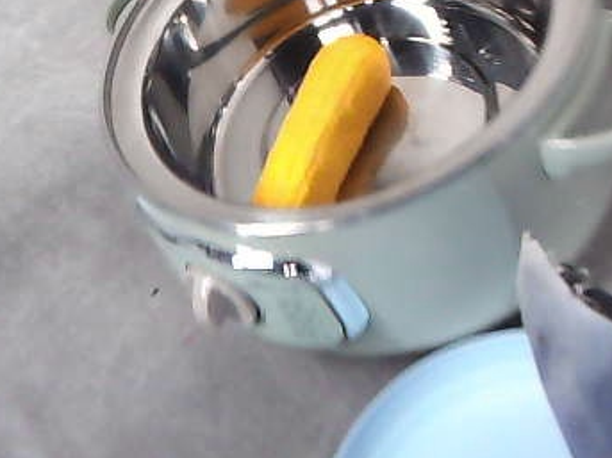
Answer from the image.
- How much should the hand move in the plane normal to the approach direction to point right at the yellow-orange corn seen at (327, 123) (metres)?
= 0.041 to the right, 0.078 down
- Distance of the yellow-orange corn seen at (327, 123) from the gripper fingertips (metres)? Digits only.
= 0.281
